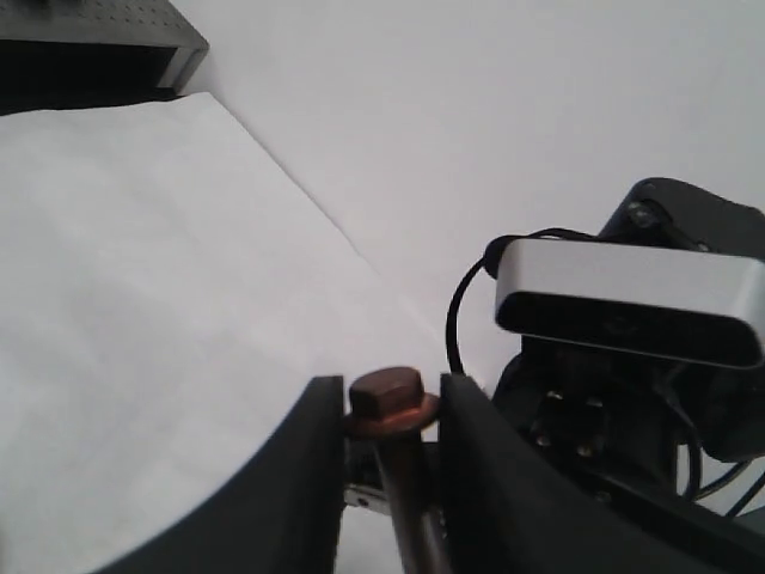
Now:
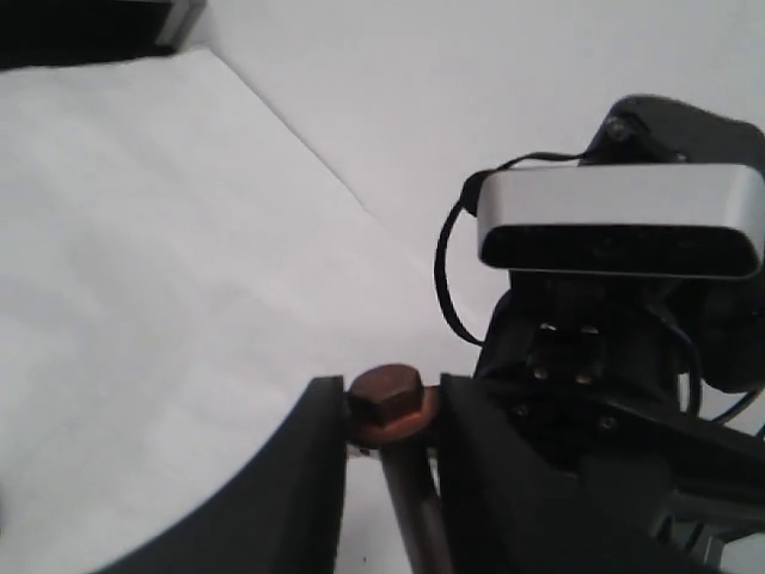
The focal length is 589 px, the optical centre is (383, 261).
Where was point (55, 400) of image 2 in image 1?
[50, 441]
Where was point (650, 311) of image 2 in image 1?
moved
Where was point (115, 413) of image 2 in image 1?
[108, 455]
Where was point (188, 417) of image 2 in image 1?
[180, 460]
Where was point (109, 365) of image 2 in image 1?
[104, 406]
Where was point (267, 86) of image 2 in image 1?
[264, 130]
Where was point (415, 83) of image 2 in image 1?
[408, 130]
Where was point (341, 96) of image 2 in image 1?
[336, 141]
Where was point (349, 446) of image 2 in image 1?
moved
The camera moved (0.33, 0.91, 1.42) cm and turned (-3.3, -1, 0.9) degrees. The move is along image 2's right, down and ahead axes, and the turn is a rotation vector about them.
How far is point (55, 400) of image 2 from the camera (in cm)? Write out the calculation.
Match in image 1: (50, 441)
Lens distortion: small
With the camera's turn undone = (50, 441) rotated by (3.3, 1, -0.9) degrees = (71, 408)
Shift in x = 71 - 55 = 16 px
Pixels from centre = 71 - 383 = -312 px
Depth = (focal length · move right - pixels from centre · move ahead) / shift = (589 · 0.33 - (-312) · 1.42) / 16 = (194.37 - (-443.04)) / 16 = 637.41 / 16 = 39.8 cm
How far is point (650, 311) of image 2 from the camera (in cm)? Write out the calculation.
Match in image 1: it moved, so can't triangulate
Depth ≈ 21.2 cm
